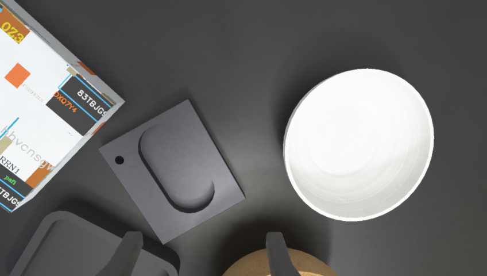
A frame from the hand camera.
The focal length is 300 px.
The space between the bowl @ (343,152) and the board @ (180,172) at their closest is 2 inches.
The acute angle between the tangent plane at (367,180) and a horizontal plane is 32 degrees.
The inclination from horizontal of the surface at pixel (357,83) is 43 degrees.
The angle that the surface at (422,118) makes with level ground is 84 degrees.
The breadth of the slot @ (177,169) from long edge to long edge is 2 inches.
